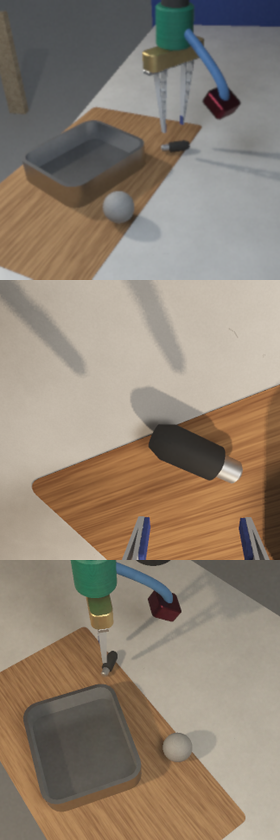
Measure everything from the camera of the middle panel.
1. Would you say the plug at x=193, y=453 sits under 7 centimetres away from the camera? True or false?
False
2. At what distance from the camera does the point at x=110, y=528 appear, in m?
~0.18 metres
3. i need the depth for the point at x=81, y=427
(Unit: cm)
~14 centimetres
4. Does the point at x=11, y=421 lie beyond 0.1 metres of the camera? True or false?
True
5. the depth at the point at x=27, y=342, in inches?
~5 inches
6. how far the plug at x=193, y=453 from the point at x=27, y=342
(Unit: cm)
~8 centimetres
